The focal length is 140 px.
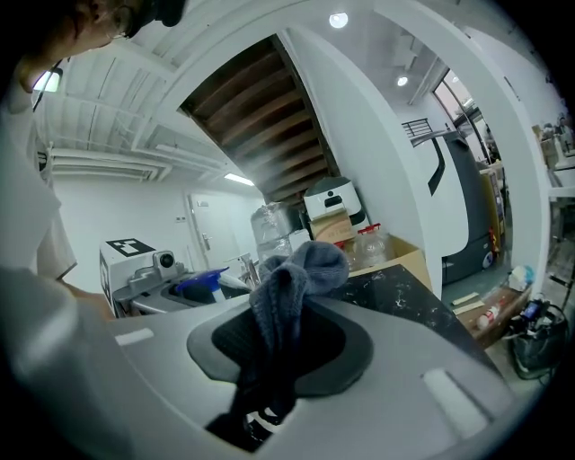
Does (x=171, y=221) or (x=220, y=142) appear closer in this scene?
(x=220, y=142)

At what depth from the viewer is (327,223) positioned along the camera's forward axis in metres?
1.046

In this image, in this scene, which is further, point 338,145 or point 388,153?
point 338,145

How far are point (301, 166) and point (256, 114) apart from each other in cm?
104.2

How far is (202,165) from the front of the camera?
216.6 cm

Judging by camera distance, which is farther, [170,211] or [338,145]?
[170,211]

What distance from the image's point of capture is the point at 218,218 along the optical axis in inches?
113.63

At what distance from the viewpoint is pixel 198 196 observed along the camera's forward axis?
2.518 metres

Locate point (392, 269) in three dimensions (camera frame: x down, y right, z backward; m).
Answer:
(0.128, 0.312, -0.327)

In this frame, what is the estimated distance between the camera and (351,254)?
0.906m

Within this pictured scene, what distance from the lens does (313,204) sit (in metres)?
1.315

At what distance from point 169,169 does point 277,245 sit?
2.096 m

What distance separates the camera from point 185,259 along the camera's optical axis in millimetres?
1957

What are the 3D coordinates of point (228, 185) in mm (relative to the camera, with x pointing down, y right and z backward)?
(-1117, -1554, -3498)

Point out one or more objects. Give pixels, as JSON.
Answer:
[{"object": "dark blue-grey cloth", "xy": [290, 296]}]

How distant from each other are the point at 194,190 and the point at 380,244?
3156 mm

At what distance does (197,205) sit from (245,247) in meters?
1.567

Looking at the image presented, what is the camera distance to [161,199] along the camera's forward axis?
1809mm
